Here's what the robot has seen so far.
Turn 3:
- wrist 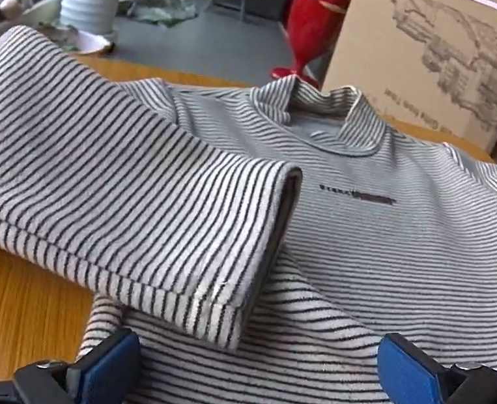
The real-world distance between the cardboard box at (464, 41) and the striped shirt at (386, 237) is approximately 0.70 m.
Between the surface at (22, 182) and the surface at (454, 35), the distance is 0.87 m.
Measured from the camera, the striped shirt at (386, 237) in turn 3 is 0.27 m away.
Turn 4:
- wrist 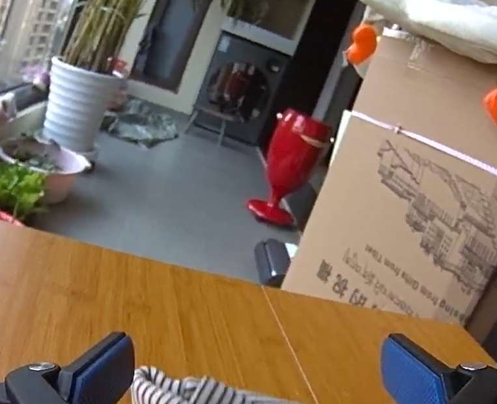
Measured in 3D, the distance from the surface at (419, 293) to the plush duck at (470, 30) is 0.50 m.
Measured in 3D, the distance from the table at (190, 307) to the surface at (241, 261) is 1.47 m.
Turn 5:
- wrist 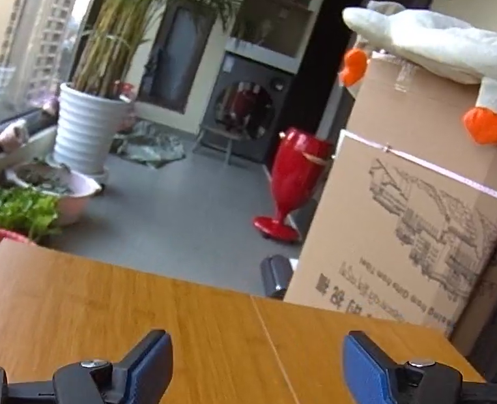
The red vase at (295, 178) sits 2.27 m from the camera.
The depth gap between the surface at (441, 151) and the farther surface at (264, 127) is 3.21 m.
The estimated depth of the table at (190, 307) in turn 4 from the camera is 0.37 m.
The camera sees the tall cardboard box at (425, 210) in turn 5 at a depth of 0.94 m.
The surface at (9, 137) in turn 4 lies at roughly 1.71 m from the camera.
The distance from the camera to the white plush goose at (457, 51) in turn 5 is 0.81 m.
